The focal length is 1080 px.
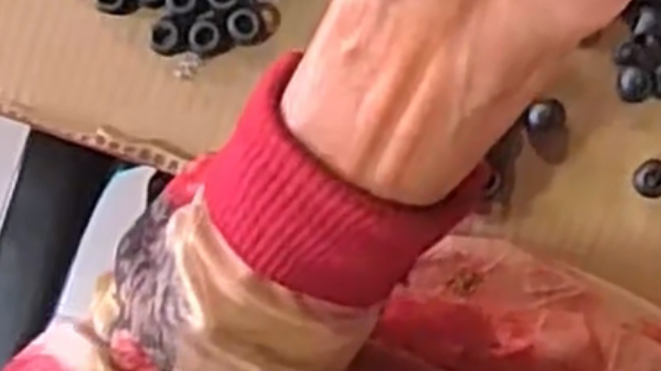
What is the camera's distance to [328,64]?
0.844ft

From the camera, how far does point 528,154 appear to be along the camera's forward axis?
0.432 metres

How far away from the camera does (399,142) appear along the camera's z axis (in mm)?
258

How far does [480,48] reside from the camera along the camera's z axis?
0.765ft

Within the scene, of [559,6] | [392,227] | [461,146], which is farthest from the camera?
[392,227]

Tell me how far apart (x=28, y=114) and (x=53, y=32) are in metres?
0.036

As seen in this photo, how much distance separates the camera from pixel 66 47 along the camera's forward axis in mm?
441

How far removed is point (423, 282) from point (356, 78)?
0.186 metres

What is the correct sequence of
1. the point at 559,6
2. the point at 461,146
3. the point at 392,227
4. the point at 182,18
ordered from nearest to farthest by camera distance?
the point at 559,6 < the point at 461,146 < the point at 392,227 < the point at 182,18

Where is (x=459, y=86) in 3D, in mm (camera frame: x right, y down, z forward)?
(29, -22, 243)

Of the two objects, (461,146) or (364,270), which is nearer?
(461,146)

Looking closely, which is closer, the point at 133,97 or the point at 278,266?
the point at 278,266

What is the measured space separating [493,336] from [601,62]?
12.0cm

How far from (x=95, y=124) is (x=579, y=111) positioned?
0.197 meters

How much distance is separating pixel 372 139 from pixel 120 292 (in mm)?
112

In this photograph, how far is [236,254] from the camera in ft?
0.976

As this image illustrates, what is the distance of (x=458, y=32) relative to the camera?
0.758ft

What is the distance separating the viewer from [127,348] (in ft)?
1.060

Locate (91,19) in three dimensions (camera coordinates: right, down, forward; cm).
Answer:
(-9.6, -6.7, 43.9)

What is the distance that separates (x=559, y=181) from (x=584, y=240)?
0.026 metres

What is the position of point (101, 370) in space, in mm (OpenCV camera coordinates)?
(-68, 55, 321)

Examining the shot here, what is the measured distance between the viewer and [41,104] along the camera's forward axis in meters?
0.446
